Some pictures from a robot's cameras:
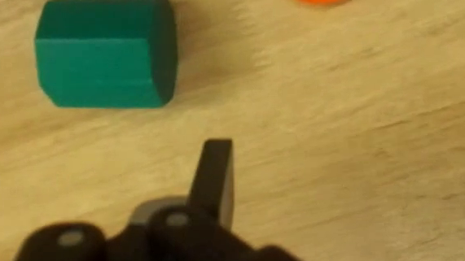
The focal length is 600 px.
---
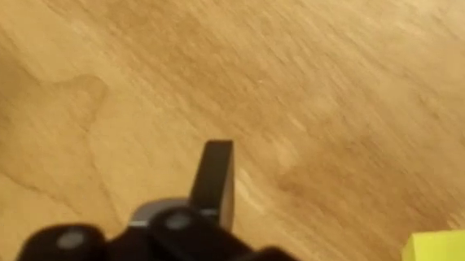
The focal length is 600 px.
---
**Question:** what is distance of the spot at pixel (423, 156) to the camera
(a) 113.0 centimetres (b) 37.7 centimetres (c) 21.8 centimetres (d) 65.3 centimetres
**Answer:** c

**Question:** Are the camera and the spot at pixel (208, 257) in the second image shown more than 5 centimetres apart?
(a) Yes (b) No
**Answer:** a

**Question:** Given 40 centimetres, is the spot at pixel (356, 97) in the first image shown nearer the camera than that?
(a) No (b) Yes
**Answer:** b

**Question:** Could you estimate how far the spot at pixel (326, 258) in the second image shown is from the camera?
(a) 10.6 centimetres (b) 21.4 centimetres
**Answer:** b

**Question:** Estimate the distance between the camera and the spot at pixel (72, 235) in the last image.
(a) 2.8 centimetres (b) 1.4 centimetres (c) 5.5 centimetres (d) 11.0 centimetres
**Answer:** d

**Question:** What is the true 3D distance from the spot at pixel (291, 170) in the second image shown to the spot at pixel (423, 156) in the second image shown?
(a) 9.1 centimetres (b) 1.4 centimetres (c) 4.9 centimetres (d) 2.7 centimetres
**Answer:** c

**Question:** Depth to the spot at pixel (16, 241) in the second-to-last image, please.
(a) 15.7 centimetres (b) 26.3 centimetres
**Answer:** b

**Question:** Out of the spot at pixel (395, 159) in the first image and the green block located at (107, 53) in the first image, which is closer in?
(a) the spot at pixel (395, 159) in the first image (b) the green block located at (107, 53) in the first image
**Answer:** b

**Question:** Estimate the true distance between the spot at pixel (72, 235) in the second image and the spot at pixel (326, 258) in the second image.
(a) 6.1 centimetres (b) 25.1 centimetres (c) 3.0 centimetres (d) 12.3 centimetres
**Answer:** d

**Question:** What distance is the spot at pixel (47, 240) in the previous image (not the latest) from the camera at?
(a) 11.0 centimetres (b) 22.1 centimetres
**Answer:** a

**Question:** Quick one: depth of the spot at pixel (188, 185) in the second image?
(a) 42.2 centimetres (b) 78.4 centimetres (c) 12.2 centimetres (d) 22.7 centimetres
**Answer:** d

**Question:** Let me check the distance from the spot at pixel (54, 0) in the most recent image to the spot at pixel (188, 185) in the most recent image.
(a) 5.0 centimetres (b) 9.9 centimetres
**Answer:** b

